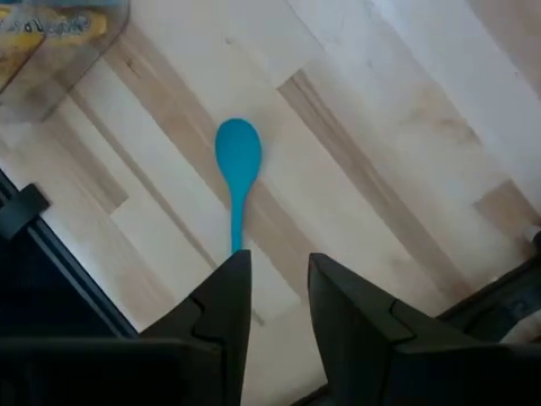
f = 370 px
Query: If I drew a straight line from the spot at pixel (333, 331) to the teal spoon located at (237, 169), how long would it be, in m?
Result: Roughly 0.209 metres
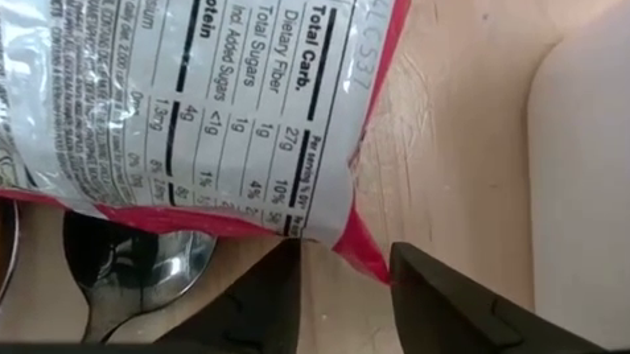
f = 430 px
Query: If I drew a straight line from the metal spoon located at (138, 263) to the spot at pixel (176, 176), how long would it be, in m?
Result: Roughly 0.044 metres
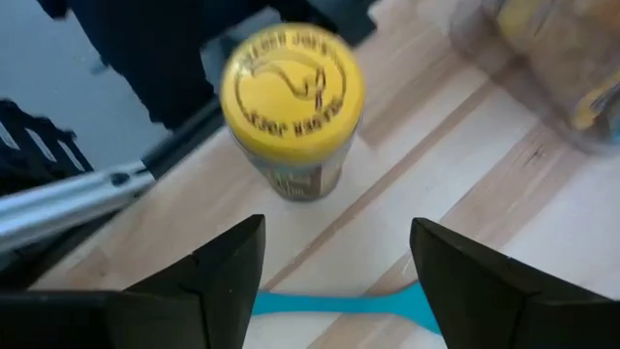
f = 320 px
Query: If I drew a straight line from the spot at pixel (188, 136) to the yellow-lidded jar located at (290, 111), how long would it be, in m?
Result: Roughly 0.137 metres
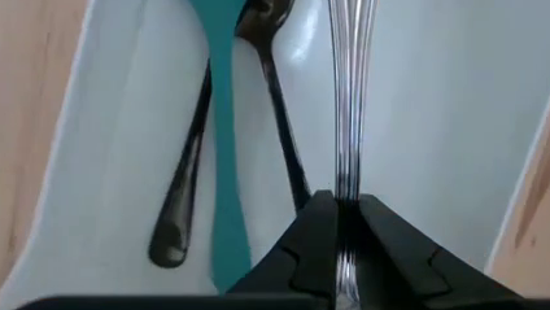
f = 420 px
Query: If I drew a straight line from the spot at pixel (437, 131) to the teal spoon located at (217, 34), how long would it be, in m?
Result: Roughly 0.117 metres
